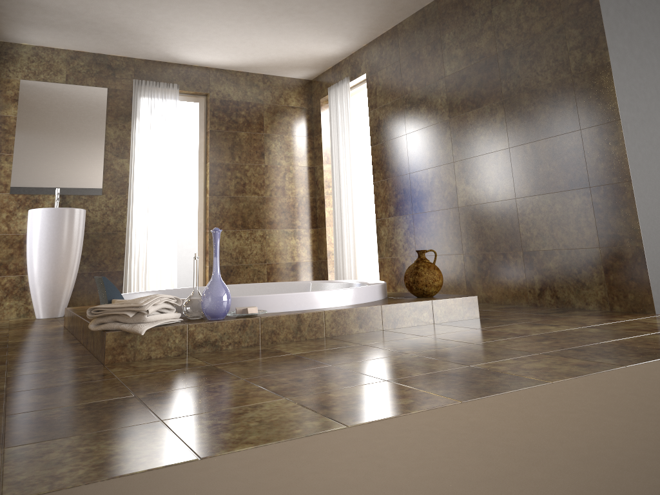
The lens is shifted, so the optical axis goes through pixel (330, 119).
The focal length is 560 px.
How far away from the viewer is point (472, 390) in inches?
59.4

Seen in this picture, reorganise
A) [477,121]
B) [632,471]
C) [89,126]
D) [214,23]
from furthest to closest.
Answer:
[89,126], [214,23], [477,121], [632,471]

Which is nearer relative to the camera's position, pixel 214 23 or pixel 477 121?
pixel 477 121

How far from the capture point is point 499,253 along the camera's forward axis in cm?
396

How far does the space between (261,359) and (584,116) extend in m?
2.43

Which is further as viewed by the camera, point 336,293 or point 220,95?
point 220,95

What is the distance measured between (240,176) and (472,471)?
17.2 feet

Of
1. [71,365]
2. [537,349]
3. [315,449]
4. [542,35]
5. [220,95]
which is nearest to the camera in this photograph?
[315,449]

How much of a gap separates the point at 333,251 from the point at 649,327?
3.97 metres

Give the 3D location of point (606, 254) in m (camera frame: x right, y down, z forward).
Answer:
(1.61, 0.79, 3.24)

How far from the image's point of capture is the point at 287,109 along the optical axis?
6.54 metres

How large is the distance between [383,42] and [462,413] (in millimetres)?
4419

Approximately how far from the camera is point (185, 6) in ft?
15.5

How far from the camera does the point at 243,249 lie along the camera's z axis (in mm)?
5890

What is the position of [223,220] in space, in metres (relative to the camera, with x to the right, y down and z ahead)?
(-1.12, 1.07, 5.86)

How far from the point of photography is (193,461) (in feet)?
3.52

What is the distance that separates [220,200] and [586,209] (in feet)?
12.2

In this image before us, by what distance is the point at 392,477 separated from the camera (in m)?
0.95

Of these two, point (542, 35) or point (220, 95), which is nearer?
point (542, 35)

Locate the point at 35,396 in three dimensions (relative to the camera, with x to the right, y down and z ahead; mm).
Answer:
(-902, 848, 1707)

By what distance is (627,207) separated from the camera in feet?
10.3

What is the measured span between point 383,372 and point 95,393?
2.94 feet

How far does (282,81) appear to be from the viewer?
21.7 ft
